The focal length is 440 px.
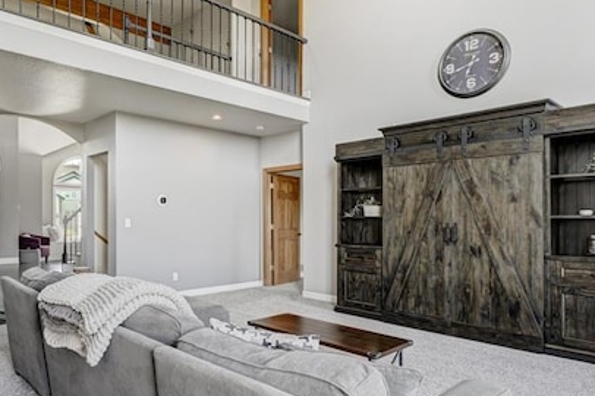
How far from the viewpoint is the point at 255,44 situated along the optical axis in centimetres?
711

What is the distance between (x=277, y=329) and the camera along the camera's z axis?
10.7 feet

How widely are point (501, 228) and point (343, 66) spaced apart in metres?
2.94

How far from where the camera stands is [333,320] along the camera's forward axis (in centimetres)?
511

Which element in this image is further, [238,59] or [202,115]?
[238,59]

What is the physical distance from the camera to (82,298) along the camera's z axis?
6.08 ft

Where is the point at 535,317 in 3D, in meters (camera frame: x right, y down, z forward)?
(2.03, 1.05, 4.19)

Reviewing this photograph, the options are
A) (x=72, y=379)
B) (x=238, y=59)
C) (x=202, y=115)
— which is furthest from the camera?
(x=238, y=59)

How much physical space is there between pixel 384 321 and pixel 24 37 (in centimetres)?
454

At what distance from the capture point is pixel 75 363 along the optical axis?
2.04 metres

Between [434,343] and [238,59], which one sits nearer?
[434,343]

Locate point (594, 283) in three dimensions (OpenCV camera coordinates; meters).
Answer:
(2.35, 0.70, 3.96)

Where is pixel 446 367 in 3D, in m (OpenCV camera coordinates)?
(1.15, 1.34, 3.68)

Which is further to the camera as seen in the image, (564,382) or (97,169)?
(97,169)

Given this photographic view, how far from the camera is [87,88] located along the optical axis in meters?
4.50

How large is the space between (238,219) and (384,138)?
2821 millimetres

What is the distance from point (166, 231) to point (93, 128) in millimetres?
1836

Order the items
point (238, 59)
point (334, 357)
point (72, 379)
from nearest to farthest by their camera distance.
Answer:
1. point (334, 357)
2. point (72, 379)
3. point (238, 59)

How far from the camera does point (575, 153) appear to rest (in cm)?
448

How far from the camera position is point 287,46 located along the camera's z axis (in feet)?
25.4

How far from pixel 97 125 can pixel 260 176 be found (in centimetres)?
270

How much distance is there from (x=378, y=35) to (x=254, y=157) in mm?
2662

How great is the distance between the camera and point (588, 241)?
440 cm
